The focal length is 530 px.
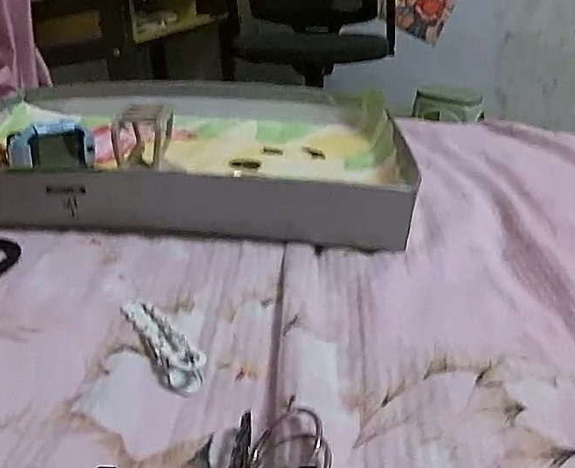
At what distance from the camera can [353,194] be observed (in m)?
0.252

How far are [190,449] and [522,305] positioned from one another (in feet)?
0.538

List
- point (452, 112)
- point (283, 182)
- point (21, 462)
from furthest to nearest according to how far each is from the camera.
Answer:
point (452, 112), point (283, 182), point (21, 462)

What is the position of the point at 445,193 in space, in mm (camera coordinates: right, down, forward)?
(106, -30, 348)

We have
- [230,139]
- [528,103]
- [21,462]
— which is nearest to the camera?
[21,462]

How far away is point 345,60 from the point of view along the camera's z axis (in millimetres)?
1549

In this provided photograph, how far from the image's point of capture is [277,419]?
15.4cm

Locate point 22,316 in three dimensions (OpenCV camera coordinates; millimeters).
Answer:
(-104, 30, 188)

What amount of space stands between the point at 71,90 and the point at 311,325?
392 millimetres

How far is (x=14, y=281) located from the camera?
0.693 feet

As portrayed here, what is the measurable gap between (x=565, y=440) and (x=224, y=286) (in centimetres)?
14.9

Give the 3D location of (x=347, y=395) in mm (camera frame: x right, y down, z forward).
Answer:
(20, 51, 165)

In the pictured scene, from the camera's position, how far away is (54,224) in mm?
266

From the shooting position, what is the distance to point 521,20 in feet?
6.196

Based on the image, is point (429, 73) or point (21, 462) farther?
point (429, 73)

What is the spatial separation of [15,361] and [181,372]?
6.0 cm

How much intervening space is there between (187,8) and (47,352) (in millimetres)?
1470

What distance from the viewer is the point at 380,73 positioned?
2.073 metres

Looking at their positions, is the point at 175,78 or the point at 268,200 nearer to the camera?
the point at 268,200

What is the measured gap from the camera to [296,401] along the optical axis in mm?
158

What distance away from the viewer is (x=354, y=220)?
0.259 metres

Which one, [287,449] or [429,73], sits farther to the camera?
[429,73]

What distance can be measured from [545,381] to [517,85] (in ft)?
7.007
